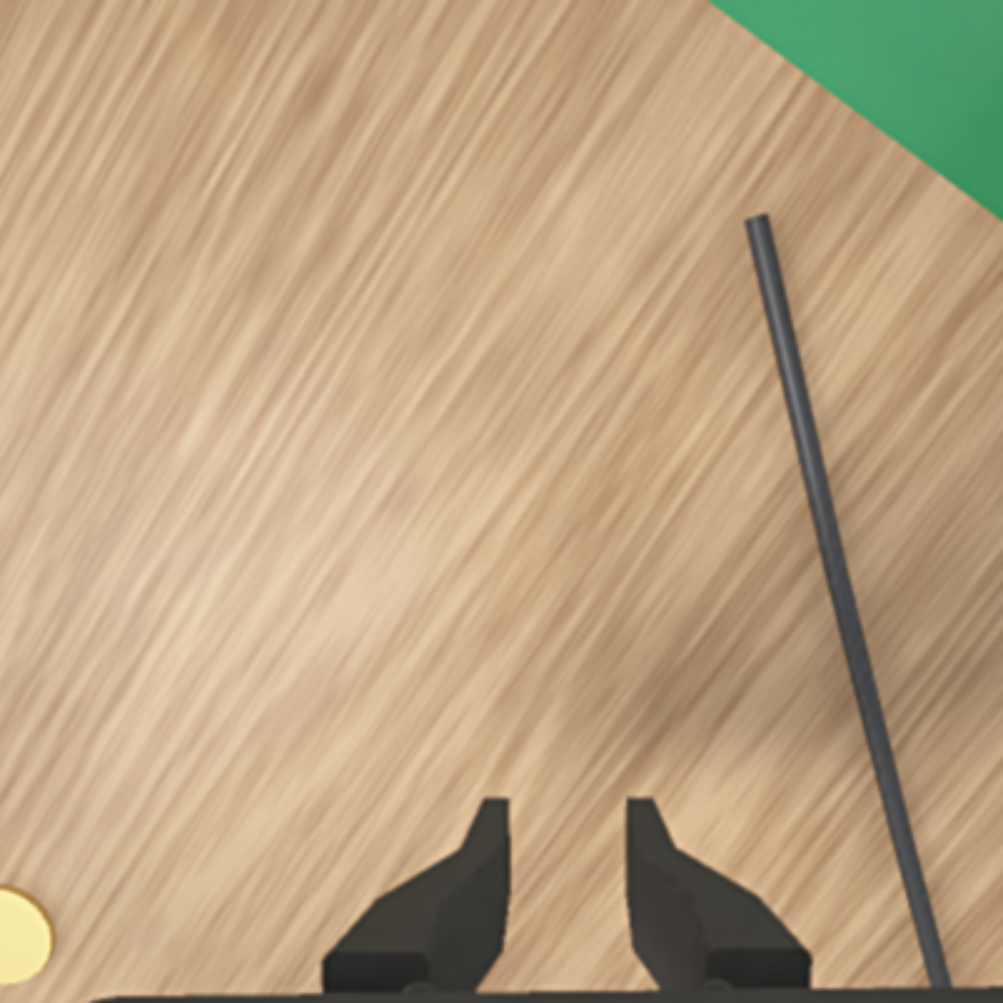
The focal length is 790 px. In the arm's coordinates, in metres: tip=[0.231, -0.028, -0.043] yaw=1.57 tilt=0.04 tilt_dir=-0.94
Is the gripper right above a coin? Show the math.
Coin: pixel (1, 934)
Going straight down, the gripper lands at: (573, 750)
Error right in the picture ≈ -0.137 m
Error up in the picture ≈ -0.047 m
Picture right, in the arm's axes = (cos(yaw), sin(yaw)) = (cos(1.57), sin(1.57)) = (0.001, 1.000)
Picture up, in the arm's axes = (-sin(yaw), cos(yaw)) = (-1.000, 0.001)
Move = error right × picture right + error up × picture up = -0.137 × (0.001, 1.000) + (-0.047) × (-1.000, 0.001) = (0.047, -0.137) m
New position = tip + move = (0.231, -0.028) + (0.047, -0.137) = (0.278, -0.165) m
Length of the move = √(0.047² + (-0.137)²) = 0.145 m
Lined up (within 0.02 m)? 0.145 ≥ 0.02, so no
